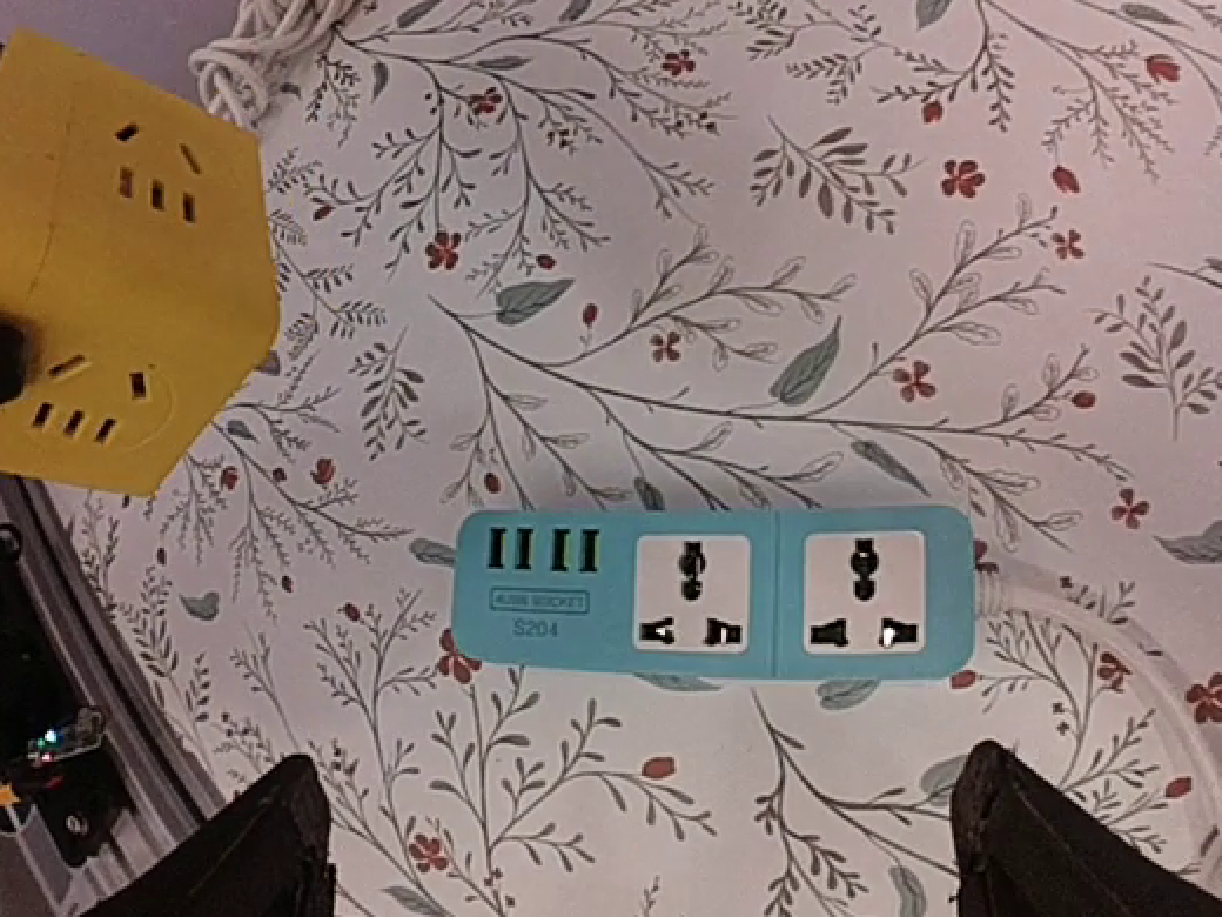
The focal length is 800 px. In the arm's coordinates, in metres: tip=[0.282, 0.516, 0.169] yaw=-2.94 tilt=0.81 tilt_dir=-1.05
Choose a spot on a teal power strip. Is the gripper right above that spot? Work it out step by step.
Teal power strip: pixel (865, 593)
Spot straight below the gripper: (794, 709)
Offset right in the picture ≈ 0.024 m
Offset up in the picture ≈ 0.033 m
Picture right, in the arm's axes = (cos(yaw), sin(yaw)) = (cos(-2.94), sin(-2.94)) = (-0.980, -0.200)
Picture up, in the arm's axes = (-sin(yaw), cos(yaw)) = (0.200, -0.980)
Move = offset right · picture right + offset up · picture up = 0.024 · (-0.980, -0.200) + 0.033 · (0.200, -0.980) = (-0.017, -0.037) m
New position = tip + move = (0.282, 0.516) + (-0.017, -0.037) = (0.265, 0.479) m
Length of the move = √((-0.017)² + (-0.037)²) = 0.041 m
Lined up (within 0.02 m)? 0.041 ≥ 0.02, so no
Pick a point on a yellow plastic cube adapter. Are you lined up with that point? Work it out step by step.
Yellow plastic cube adapter: pixel (97, 224)
Spot straight below the gripper: (794, 709)
Offset right in the picture ≈ -0.070 m
Offset up in the picture ≈ 0.077 m
Picture right, in the arm's axes = (cos(yaw), sin(yaw)) = (cos(-2.94), sin(-2.94)) = (-0.980, -0.200)
Picture up, in the arm's axes = (-sin(yaw), cos(yaw)) = (0.200, -0.980)
Move = offset right · picture right + offset up · picture up = -0.070 · (-0.980, -0.200) + 0.077 · (0.200, -0.980) = (0.084, -0.061) m
New position = tip + move = (0.282, 0.516) + (0.084, -0.061) = (0.366, 0.455) m
Length of the move = √(0.084² + (-0.061)²) = 0.104 m
Lined up (within 0.02 m)? 0.104 ≥ 0.02, so no
